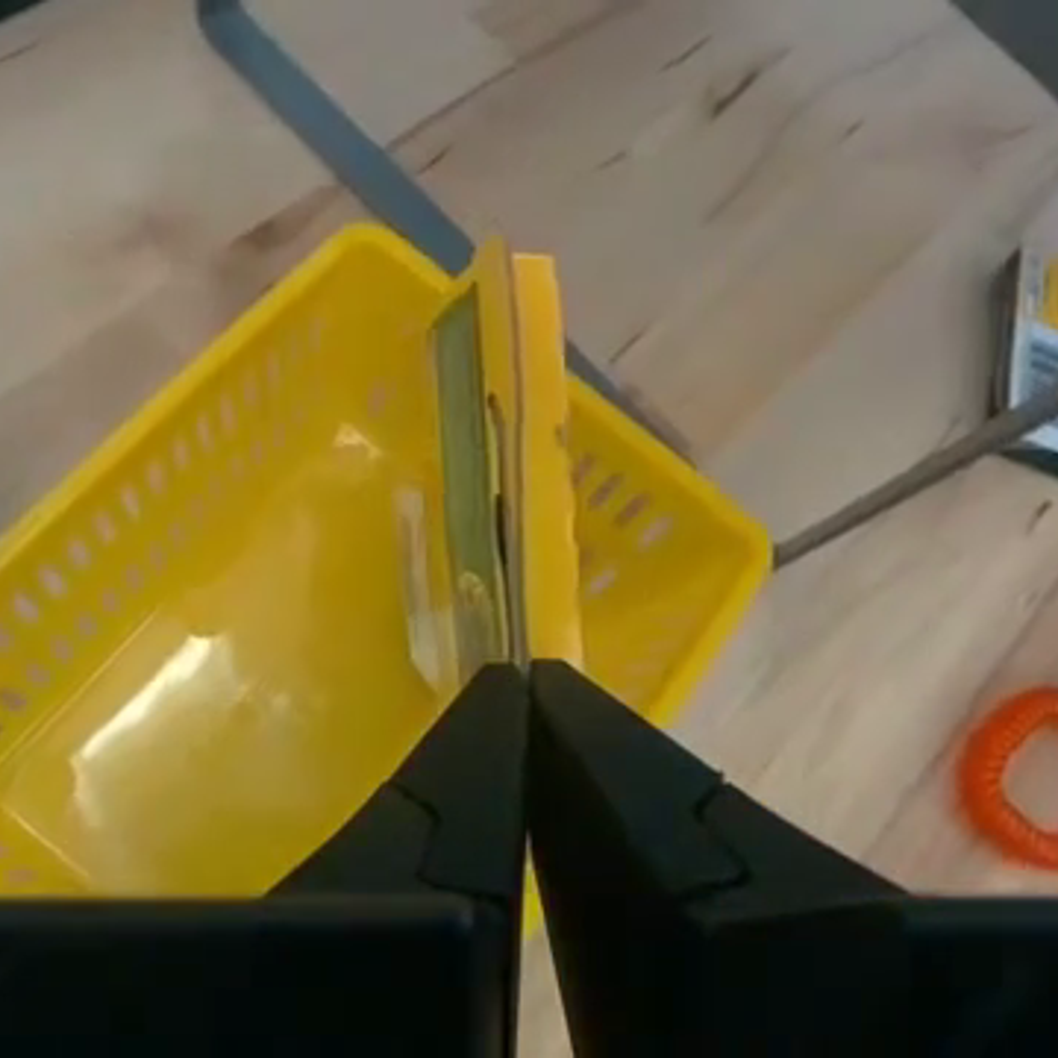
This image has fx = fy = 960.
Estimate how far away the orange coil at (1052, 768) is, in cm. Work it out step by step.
Actual span ≈ 4.7 cm
Edges: (1052, 689), (1052, 868)
Span in pixels = 868 - 689 = 179 px
Depth = focal length · actual span / span in pixels = 960 · 4.7 / 179 = 25.2 cm
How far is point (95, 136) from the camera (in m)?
0.26
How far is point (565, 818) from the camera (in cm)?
8.4
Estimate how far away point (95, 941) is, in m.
0.03
